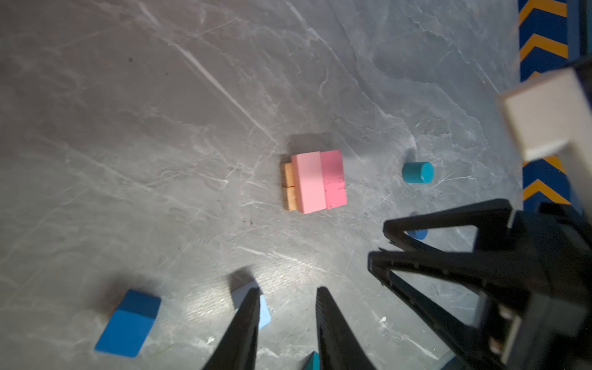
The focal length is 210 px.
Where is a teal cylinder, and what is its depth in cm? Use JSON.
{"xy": [418, 171], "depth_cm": 29.9}
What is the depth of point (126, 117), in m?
0.181
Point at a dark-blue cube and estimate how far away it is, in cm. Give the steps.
Position in the image: (128, 328)
Edges: (112, 316), (147, 334)
Size in pixels = √((147 - 112)² + (334 - 316)²) = 39 px
True size ≈ 3.0 cm
Depth = focal length · true size / size in pixels = 210 · 3.0 / 39 = 16.2 cm
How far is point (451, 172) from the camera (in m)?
0.373
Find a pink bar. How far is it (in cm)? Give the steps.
Position in the image: (331, 159)
Edges: (330, 151), (336, 206)
Size in pixels = √((336 - 330)² + (206 - 151)²) = 55 px
True size ≈ 6.0 cm
Depth = focal length · true size / size in pixels = 210 · 6.0 / 55 = 22.9 cm
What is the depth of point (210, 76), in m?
0.207
